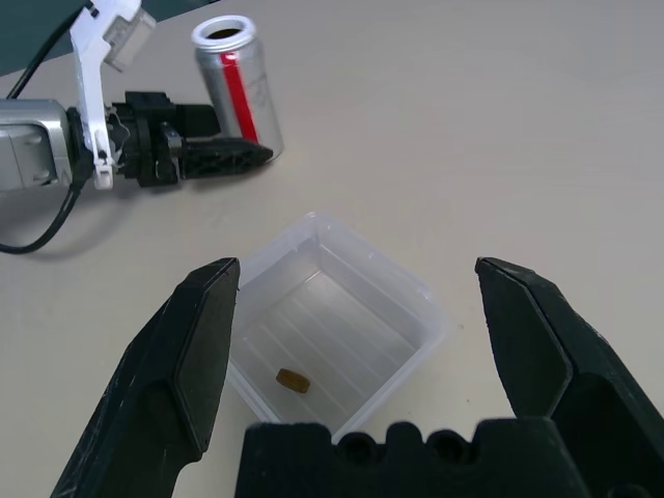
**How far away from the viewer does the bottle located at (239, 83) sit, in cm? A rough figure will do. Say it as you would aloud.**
thirty-four centimetres

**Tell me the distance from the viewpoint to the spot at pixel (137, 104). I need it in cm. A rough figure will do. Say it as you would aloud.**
thirty-three centimetres

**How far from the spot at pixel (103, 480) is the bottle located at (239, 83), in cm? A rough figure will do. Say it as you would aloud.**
thirty-three centimetres

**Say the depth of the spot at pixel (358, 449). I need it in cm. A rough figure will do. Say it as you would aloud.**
six centimetres

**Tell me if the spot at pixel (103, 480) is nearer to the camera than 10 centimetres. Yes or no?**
yes

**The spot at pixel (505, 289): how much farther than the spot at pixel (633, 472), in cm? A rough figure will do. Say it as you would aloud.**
four centimetres

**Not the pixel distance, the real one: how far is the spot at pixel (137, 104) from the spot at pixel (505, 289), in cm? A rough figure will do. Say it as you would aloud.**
thirty-three centimetres

